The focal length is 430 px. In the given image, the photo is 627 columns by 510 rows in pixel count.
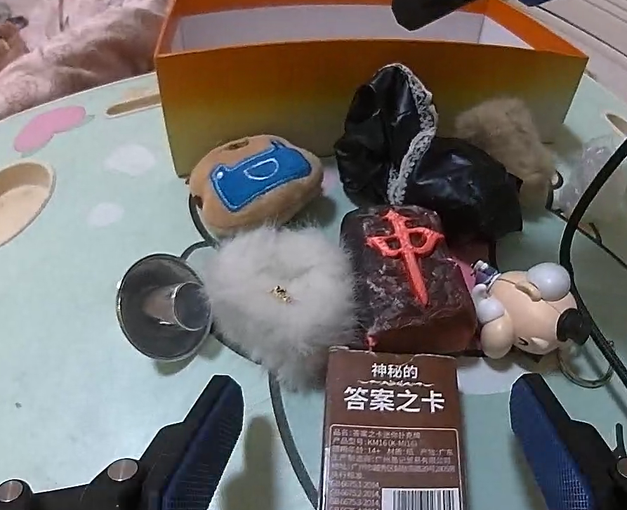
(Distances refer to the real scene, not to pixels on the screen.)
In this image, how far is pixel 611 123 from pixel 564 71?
13.2 centimetres

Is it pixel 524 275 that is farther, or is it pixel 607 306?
pixel 607 306

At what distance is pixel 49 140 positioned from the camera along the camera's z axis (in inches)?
9.68

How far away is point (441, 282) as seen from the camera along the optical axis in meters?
0.14

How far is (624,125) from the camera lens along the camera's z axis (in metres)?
0.28

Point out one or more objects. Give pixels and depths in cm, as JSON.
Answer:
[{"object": "metal cup", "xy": [163, 309], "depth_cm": 13.7}, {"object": "brown card box", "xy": [393, 449], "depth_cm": 10.7}, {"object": "orange box", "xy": [266, 79], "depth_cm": 17.8}]

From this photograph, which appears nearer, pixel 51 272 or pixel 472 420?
pixel 472 420

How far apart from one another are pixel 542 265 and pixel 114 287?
0.17 meters

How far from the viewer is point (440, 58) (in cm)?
18.1

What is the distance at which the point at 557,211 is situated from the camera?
0.20 meters

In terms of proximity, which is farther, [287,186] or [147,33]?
[147,33]

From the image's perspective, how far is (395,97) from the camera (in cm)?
16.4

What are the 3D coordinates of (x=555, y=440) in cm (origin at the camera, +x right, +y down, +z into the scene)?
(5.0, 4.0, 7.5)

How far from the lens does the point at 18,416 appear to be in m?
0.13

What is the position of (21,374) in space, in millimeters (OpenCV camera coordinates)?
(-118, 45, 139)

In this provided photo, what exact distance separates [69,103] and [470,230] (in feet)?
0.97

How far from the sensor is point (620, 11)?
63.7 centimetres

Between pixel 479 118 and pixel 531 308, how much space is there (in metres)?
0.10
